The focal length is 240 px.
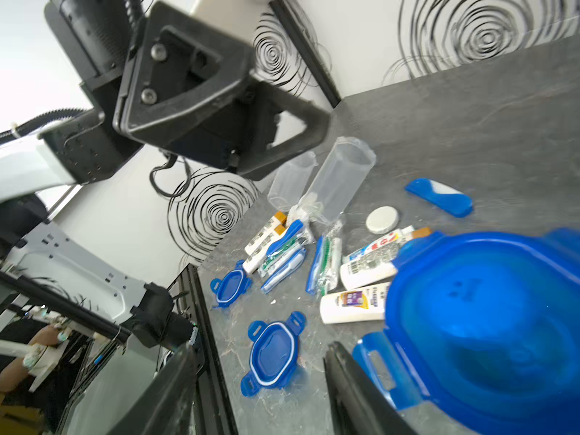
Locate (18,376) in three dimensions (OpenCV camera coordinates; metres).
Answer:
(-1.204, 0.659, 0.934)

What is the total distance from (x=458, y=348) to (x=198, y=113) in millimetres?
158

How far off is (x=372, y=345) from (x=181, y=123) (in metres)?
0.152

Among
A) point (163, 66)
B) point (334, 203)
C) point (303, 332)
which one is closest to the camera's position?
point (163, 66)

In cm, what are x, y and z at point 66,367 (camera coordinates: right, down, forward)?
(-102.3, 64.1, 99.4)

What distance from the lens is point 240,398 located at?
34.7 cm

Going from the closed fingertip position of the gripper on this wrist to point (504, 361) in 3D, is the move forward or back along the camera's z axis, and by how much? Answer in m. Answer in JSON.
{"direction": "forward", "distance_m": 0.018}

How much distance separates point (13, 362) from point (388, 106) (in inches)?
66.96

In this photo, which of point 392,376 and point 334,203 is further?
point 334,203

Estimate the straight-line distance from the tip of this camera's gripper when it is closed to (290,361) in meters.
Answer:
0.267

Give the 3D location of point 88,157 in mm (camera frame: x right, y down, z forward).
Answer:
(-194, -54, 211)

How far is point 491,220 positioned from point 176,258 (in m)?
0.760

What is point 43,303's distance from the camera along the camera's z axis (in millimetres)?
577

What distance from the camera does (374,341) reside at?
0.144 m

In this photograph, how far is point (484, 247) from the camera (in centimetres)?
14.1

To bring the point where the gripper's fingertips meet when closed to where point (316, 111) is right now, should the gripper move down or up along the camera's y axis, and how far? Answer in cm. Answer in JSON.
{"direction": "up", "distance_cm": 10.4}

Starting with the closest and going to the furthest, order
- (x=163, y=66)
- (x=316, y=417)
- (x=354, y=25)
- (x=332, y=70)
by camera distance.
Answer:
(x=163, y=66), (x=316, y=417), (x=354, y=25), (x=332, y=70)

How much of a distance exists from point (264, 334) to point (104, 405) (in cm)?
52.3

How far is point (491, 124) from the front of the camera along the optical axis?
15.34 inches

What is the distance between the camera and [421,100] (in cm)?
53.9

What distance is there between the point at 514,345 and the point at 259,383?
31.1 centimetres

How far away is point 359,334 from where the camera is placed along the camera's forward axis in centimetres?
30.7

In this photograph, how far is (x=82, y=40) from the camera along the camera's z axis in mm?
166

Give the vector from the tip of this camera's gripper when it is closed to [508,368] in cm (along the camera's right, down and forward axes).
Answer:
(9.9, 0.7, 1.6)

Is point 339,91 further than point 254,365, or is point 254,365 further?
point 339,91

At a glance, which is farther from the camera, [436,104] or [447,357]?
[436,104]

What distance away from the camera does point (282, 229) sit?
0.519m
